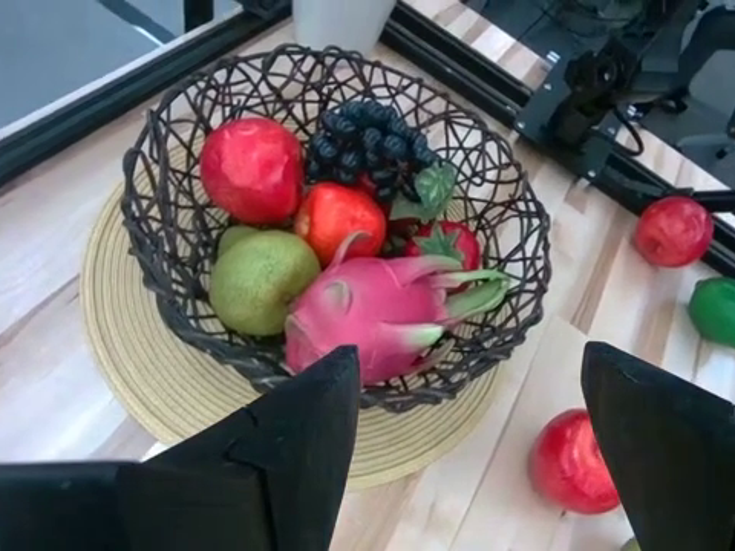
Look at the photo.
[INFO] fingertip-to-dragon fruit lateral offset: Left 0.041 m.
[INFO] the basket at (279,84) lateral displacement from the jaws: Left 0.139 m.
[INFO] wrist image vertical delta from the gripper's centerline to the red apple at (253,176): Up 0.003 m.
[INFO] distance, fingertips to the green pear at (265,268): 0.261 m.
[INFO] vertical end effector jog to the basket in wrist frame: Up 0.069 m.
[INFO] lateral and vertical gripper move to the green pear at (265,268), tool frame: Left 0.121 m / down 0.053 m.
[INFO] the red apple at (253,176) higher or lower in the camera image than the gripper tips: Higher.
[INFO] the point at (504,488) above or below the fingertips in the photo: Below.
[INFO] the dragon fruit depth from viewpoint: 0.318 m.
